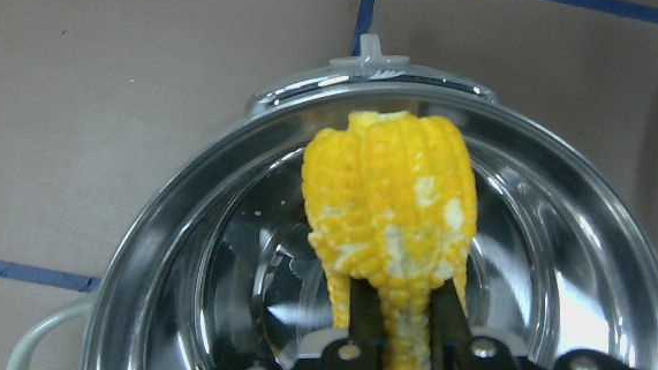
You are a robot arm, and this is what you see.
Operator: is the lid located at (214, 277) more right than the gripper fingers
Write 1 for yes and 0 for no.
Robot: 0
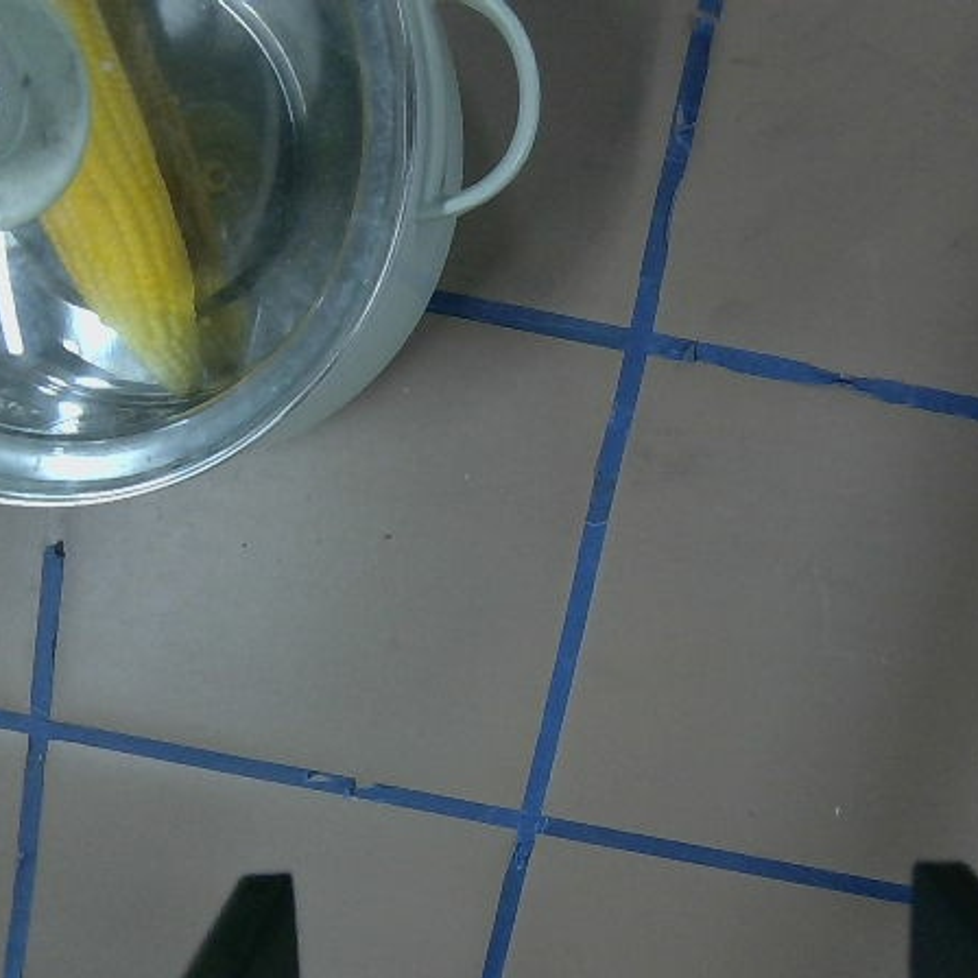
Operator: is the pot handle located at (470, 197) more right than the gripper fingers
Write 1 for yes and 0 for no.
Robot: 0
